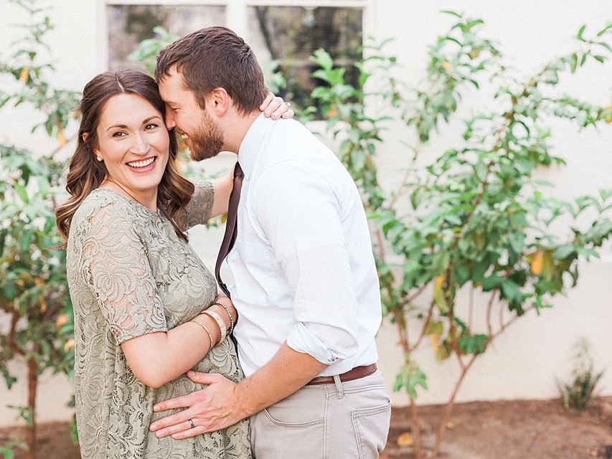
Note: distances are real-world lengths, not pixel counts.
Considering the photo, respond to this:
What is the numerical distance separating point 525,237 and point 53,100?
2842mm

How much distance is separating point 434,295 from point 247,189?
209cm

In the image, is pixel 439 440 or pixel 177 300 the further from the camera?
pixel 439 440

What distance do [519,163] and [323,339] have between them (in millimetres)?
2356

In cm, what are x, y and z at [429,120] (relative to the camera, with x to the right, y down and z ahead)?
(81, -72, 403)

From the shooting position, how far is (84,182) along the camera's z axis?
206cm

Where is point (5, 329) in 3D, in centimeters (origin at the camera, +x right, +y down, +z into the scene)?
(-203, 68, 418)

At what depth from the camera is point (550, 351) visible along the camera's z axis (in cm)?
460

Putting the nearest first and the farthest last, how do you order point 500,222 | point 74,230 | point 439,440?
point 74,230
point 500,222
point 439,440

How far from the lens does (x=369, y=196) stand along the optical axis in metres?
4.13

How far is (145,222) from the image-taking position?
1874 mm

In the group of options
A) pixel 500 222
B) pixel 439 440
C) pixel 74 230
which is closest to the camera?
pixel 74 230

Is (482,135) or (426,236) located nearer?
(426,236)

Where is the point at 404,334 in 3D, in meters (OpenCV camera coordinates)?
(0.69, 0.73, 4.28)

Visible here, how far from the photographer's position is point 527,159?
3.65 m

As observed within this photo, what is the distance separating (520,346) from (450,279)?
1.43 metres

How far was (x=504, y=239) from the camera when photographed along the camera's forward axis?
344 cm

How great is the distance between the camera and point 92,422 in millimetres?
1804

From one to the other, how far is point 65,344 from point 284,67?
2.45 m

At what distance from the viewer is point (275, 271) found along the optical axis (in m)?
1.74

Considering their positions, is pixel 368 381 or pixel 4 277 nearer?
pixel 368 381

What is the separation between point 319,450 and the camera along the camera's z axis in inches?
69.2

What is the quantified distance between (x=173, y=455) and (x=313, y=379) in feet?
1.49
